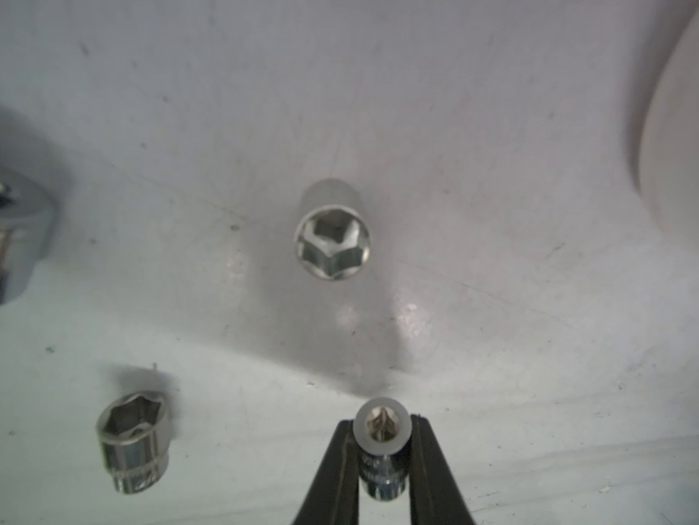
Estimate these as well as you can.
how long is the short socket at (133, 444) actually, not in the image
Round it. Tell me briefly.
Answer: Around 1 inch, longest side.
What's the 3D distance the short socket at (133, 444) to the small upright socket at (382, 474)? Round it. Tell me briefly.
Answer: Roughly 3 inches in a straight line.
